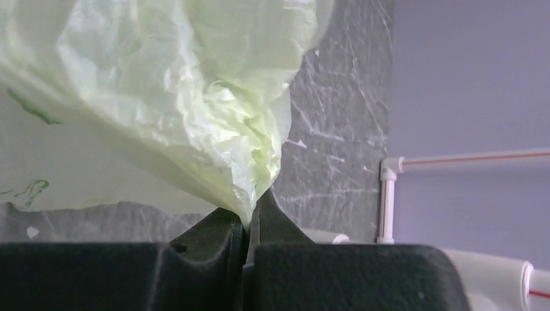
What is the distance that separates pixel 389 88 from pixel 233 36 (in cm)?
74.3

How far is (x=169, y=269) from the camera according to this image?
0.037m

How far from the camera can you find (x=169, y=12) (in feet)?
0.370

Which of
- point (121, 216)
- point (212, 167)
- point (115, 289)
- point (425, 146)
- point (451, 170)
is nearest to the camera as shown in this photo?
point (115, 289)

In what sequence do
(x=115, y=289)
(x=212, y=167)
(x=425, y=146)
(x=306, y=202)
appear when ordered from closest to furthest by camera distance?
1. (x=115, y=289)
2. (x=212, y=167)
3. (x=306, y=202)
4. (x=425, y=146)

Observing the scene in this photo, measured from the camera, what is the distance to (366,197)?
0.696 metres

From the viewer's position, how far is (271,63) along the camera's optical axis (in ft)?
0.401

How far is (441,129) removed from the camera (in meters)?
0.695

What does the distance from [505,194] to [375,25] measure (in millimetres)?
441

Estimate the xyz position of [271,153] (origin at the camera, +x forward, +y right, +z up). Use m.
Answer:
(0.121, -0.001, 0.001)

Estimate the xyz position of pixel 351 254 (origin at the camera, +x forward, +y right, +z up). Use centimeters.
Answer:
(3.4, 0.8, -1.0)

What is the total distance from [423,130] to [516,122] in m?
0.164

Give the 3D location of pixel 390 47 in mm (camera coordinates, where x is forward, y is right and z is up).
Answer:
(815, 280, 262)

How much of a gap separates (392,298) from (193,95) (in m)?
0.093

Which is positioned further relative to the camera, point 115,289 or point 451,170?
point 451,170

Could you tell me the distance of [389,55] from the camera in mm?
808

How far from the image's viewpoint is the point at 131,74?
0.108 m

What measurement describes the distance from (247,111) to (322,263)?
0.305ft

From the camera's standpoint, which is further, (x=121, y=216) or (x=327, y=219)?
(x=327, y=219)

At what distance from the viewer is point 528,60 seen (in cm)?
60.8

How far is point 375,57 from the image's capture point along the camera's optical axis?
29.92 inches

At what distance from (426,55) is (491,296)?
652 mm
